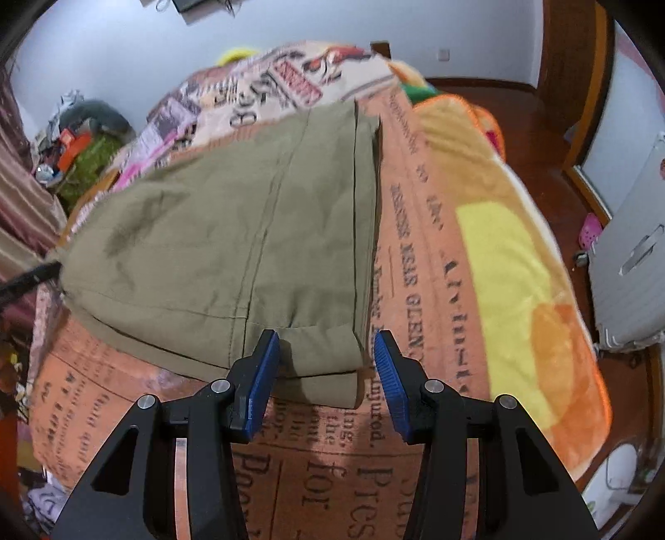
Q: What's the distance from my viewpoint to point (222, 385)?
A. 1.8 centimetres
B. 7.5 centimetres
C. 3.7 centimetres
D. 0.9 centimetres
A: B.
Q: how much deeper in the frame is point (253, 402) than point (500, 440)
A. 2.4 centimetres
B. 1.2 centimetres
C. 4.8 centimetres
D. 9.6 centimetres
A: A.
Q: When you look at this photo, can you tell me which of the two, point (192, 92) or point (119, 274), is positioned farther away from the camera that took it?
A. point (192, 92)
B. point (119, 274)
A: A.
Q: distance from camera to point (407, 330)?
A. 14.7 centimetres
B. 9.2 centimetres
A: A.
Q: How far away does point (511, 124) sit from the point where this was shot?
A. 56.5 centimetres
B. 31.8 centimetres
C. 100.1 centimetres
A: C.
